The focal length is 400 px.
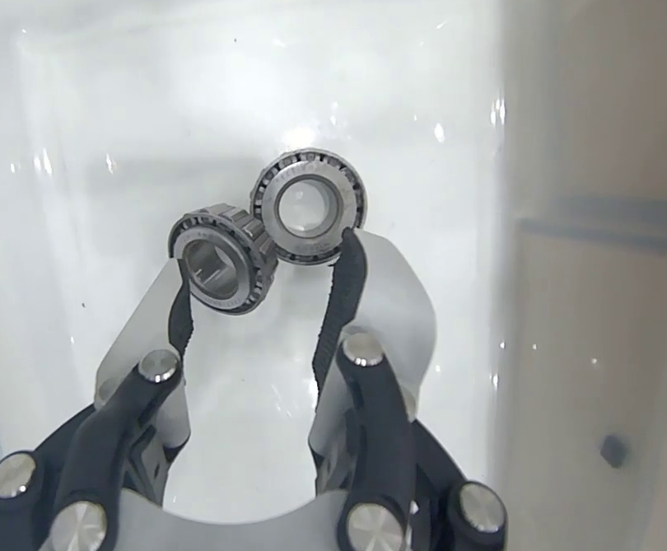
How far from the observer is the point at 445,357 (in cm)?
16.8

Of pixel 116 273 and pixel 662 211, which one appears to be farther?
pixel 116 273

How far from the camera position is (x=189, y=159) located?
0.13m

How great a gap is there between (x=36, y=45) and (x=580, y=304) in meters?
0.20

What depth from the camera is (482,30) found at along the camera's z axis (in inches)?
5.45

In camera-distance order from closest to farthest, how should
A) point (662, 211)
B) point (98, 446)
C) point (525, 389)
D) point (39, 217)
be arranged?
point (98, 446), point (662, 211), point (39, 217), point (525, 389)

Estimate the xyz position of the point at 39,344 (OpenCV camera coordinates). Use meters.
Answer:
(-0.121, 0.029, 0.141)

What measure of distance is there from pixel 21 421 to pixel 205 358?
8.9 centimetres

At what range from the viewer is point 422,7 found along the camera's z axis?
0.13 meters

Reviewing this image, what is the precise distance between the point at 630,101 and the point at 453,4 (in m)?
0.07

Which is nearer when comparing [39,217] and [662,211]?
[662,211]

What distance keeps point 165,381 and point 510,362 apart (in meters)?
0.14

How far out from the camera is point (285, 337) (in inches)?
6.18

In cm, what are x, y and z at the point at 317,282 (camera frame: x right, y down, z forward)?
(-0.7, 0.3, 15.3)

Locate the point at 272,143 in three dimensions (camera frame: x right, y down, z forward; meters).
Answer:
(-0.022, -0.047, 0.138)

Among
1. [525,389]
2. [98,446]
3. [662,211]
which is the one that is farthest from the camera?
[525,389]

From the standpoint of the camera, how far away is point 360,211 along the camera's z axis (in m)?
0.13

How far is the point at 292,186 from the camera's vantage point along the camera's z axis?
0.13 m

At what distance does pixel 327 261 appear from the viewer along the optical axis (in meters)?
0.14

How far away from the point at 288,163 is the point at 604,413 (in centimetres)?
11.8

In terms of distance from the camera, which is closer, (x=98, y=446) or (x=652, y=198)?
(x=98, y=446)

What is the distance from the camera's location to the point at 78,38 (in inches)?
4.63

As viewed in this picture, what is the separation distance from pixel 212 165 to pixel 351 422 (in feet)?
0.33
